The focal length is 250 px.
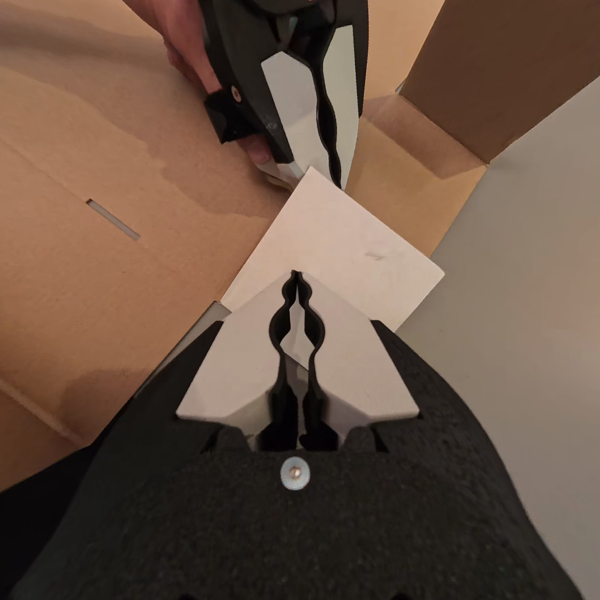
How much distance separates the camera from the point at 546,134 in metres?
0.233

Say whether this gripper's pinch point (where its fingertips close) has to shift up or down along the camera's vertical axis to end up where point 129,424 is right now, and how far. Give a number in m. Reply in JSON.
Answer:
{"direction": "down", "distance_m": 0.046}

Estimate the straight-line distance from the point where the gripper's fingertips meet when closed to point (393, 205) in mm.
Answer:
103

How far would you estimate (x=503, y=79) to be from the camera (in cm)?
16.2

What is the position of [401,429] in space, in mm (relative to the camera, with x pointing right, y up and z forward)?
(25, -31, 61)

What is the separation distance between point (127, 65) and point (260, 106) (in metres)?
0.153

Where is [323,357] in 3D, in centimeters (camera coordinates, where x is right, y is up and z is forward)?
(0.7, -1.8, 8.0)

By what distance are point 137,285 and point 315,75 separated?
0.155 m

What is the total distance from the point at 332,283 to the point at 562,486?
21.7cm

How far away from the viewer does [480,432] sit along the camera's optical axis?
2.37 inches

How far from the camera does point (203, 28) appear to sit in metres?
0.097

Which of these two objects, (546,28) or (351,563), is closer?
(351,563)

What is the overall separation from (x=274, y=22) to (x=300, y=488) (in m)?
0.160

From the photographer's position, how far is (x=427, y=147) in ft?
0.685

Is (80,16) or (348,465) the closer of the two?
(348,465)

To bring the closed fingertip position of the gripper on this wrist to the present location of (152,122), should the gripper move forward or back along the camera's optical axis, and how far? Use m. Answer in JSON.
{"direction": "forward", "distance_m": 0.025}

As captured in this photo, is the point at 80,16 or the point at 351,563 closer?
the point at 351,563

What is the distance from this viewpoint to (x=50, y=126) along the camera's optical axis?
0.167m

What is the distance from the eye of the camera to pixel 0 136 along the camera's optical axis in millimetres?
161

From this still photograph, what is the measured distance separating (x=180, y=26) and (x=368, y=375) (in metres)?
0.166

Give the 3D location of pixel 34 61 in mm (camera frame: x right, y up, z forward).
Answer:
(-181, 163, 172)

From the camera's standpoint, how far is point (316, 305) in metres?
0.104

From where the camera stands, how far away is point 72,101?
17.2cm

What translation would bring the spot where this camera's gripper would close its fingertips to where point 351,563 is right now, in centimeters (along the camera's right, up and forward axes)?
(0.9, -5.6, -11.3)

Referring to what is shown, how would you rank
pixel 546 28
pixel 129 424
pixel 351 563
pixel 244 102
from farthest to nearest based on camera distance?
pixel 546 28 → pixel 244 102 → pixel 129 424 → pixel 351 563

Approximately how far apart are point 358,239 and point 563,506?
0.232 meters

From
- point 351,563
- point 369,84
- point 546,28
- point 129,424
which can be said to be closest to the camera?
point 351,563
